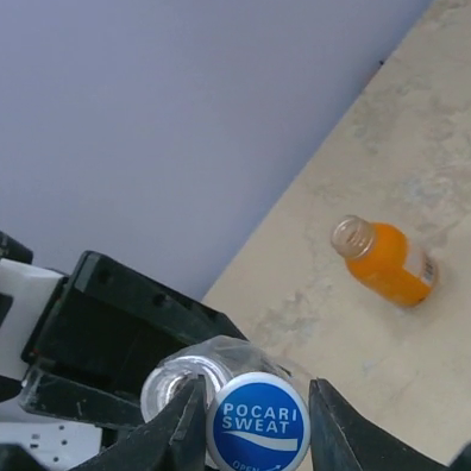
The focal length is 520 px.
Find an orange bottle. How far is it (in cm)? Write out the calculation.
Pixel: (390, 264)
Edges: (364, 283), (403, 234)
Size in the image = √((403 − 364)² + (283 − 234)²) = 63 px
Actual size ≈ 6.0 cm
Distance = focal length × actual size / size in the image = 520 × 6.0 / 63 = 49.5 cm
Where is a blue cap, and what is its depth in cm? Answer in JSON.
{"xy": [257, 415], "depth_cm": 12.2}
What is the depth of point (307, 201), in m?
0.747
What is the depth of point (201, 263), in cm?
84.2
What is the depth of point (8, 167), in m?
0.673
